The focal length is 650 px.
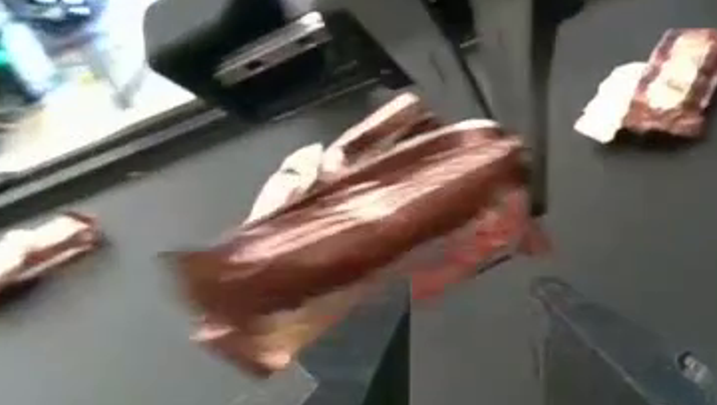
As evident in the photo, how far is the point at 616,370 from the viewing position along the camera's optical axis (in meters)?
0.074

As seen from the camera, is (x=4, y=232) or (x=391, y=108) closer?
(x=391, y=108)

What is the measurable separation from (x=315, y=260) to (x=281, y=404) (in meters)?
0.069

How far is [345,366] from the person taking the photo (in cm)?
7.4

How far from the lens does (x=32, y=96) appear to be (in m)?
4.058

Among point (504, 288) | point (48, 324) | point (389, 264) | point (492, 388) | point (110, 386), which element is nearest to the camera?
point (389, 264)

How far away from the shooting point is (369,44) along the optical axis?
19.7 cm

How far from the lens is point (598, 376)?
0.263ft

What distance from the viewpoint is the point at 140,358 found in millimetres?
354

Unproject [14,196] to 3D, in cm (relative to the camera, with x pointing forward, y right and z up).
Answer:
(60.2, -30.4, 0.5)

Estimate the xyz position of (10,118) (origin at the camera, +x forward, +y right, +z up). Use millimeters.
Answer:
(3992, -2040, 496)

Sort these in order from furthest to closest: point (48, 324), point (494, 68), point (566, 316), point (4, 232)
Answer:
point (4, 232)
point (48, 324)
point (494, 68)
point (566, 316)

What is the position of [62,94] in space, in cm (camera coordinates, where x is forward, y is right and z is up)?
(400.6, -175.1, 64.3)

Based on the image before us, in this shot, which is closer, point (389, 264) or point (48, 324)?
point (389, 264)

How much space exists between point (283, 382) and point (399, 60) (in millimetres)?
125

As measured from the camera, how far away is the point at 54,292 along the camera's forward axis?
1.479ft

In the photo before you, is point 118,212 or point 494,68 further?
point 118,212

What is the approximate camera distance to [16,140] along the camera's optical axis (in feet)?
12.098

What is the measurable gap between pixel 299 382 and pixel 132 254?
41.1 centimetres

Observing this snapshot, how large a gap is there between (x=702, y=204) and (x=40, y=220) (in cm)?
51.1

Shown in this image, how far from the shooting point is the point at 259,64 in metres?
0.220

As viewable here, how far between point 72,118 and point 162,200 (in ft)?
11.164

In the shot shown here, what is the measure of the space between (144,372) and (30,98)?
4214 mm
